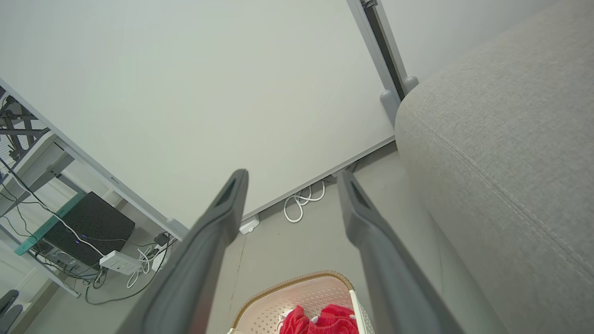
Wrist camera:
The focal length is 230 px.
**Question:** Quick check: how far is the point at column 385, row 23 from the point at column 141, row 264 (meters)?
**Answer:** 1.609

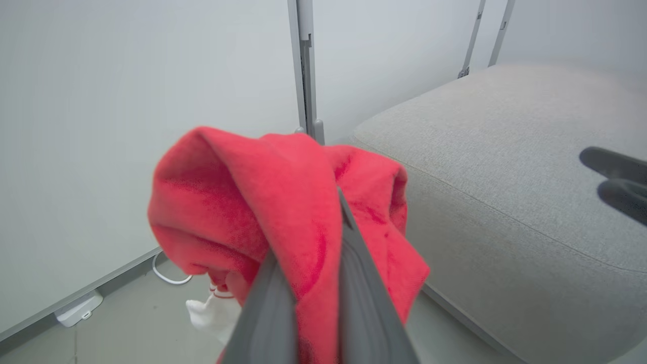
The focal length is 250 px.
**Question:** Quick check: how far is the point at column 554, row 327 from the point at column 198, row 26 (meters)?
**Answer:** 0.780

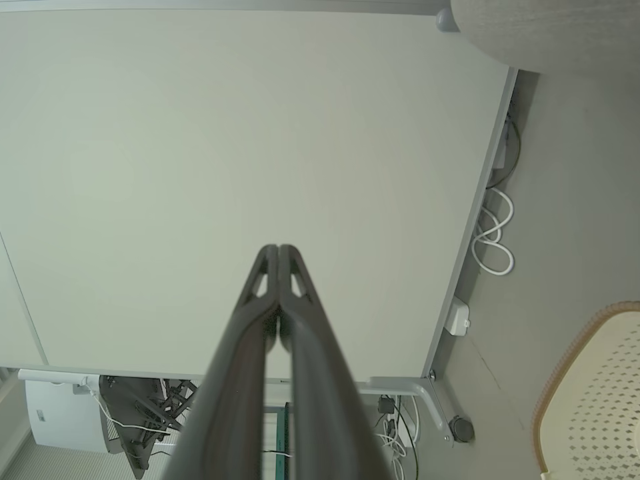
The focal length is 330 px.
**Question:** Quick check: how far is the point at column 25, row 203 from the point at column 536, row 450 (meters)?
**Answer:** 1.076

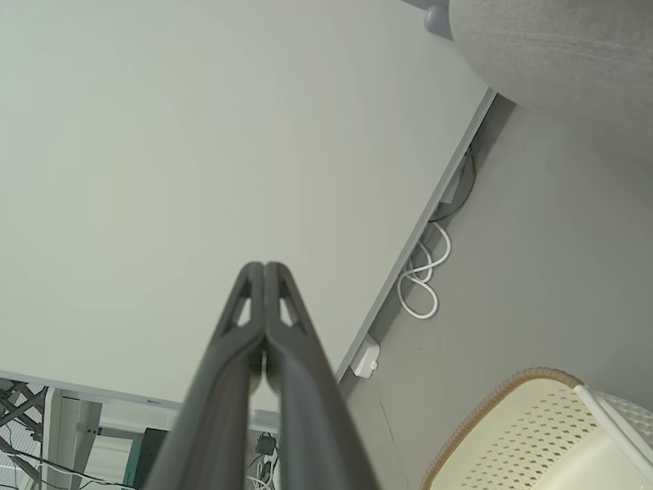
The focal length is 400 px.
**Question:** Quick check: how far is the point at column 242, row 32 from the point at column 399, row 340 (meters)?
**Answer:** 0.697

